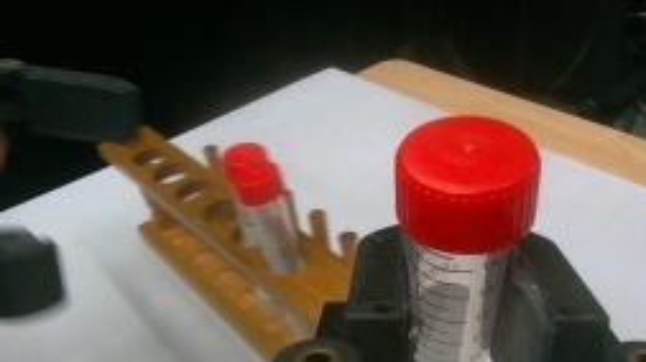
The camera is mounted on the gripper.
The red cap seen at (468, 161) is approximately 2 cm in width.
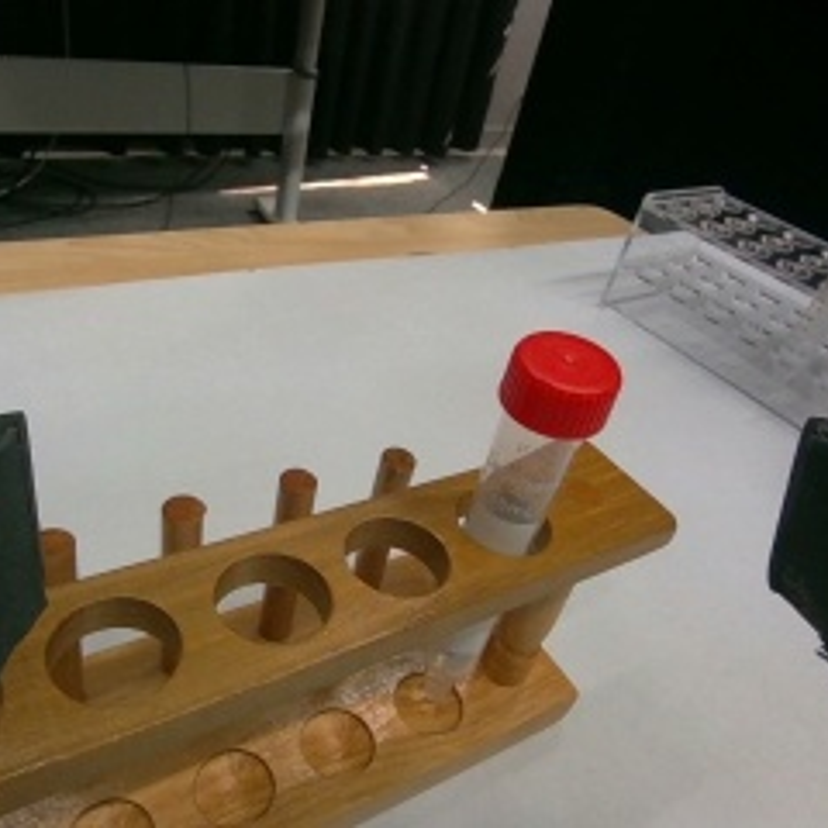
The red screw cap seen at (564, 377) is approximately 2 cm in width.
